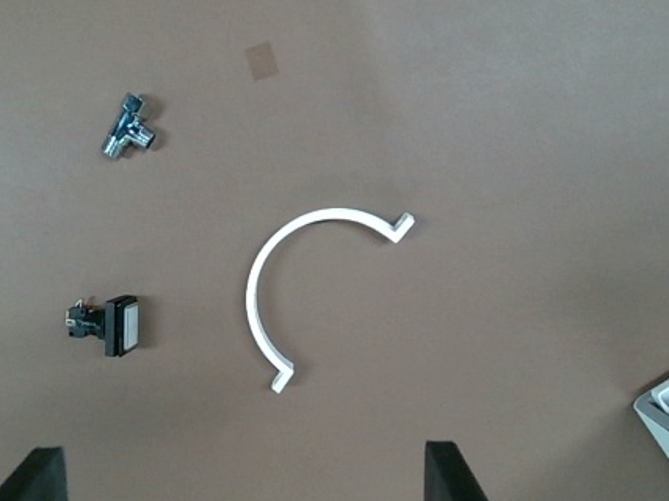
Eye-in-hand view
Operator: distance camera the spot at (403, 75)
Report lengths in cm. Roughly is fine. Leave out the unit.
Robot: 54
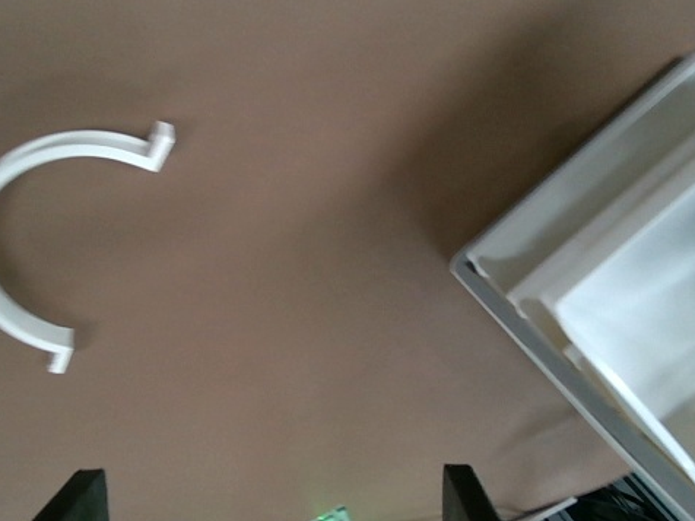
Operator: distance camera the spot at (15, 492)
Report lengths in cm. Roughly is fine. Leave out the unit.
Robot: 46
